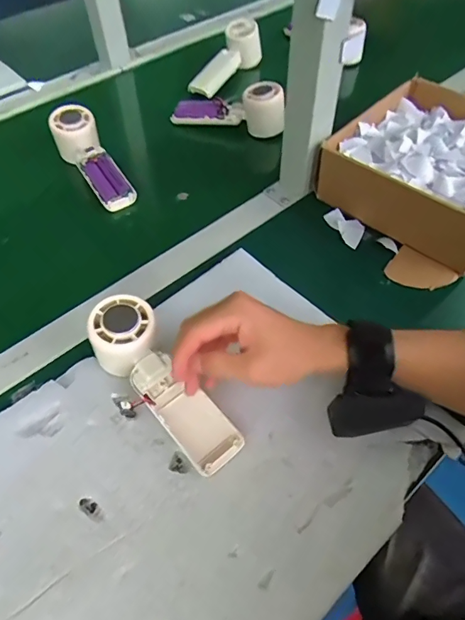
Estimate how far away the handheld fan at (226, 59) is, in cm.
73.9
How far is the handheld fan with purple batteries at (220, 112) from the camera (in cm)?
63.6
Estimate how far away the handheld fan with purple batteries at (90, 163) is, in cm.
58.0
